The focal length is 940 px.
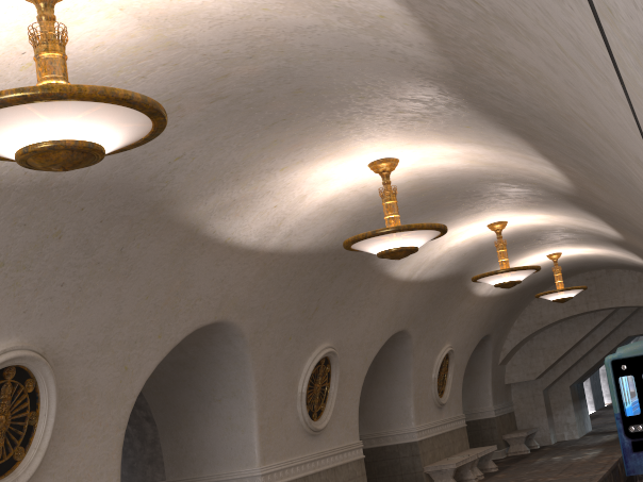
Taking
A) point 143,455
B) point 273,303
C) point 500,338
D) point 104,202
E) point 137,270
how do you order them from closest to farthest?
1. point 104,202
2. point 137,270
3. point 273,303
4. point 143,455
5. point 500,338

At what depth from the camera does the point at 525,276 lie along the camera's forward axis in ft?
43.2

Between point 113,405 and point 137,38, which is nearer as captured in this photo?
point 137,38

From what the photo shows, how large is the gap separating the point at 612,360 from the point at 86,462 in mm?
11589

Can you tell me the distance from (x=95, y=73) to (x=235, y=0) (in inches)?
47.9

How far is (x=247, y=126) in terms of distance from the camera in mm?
7278

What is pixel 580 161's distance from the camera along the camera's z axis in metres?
6.62

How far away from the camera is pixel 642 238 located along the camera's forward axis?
11.2 metres

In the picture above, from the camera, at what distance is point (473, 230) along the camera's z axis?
1355cm

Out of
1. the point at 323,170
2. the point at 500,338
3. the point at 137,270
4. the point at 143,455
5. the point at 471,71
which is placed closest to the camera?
the point at 471,71

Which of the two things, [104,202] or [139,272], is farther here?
[139,272]

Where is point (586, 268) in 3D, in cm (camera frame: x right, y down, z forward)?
(610, 64, 2137)

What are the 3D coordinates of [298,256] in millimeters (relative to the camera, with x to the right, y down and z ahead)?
(-252, 179, 10637)

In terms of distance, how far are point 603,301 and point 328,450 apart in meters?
11.1

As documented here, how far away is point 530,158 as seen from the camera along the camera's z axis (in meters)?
8.14

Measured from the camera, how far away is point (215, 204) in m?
8.44

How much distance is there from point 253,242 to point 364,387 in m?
8.07

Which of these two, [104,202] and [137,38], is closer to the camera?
[137,38]

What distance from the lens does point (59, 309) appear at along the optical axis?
7690 mm

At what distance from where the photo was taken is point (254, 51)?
232 inches

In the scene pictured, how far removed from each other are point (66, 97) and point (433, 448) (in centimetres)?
1440

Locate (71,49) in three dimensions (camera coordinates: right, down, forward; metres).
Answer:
(-1.40, -1.08, 5.44)

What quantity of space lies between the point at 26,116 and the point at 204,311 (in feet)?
18.5
